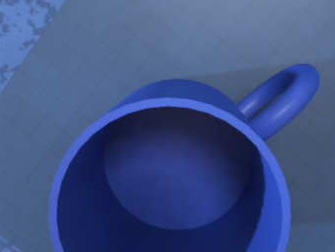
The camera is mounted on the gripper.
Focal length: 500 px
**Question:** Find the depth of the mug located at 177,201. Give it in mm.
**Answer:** approx. 284 mm

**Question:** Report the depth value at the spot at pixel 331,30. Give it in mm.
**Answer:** approx. 269 mm

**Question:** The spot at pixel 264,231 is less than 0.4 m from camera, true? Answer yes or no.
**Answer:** yes

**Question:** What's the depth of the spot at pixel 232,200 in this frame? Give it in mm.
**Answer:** approx. 282 mm

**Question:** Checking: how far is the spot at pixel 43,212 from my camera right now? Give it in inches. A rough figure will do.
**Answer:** approx. 12 in

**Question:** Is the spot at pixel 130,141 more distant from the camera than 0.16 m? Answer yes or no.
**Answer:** yes

